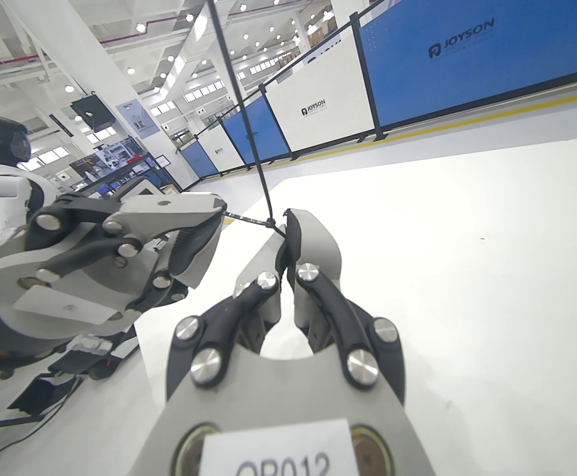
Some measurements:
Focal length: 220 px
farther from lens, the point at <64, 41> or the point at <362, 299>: the point at <64, 41>
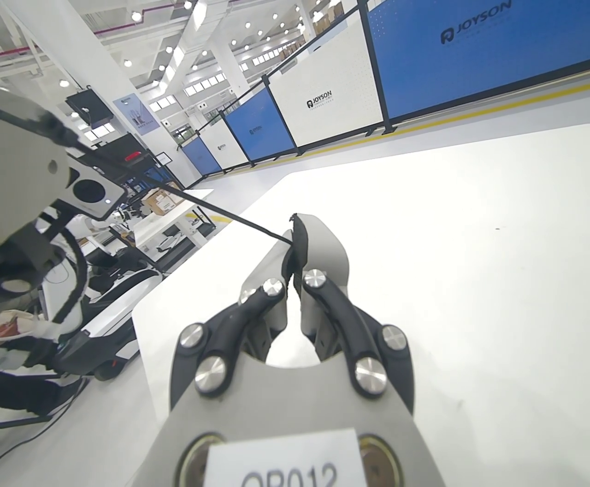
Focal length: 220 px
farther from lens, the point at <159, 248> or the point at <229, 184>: the point at <229, 184>
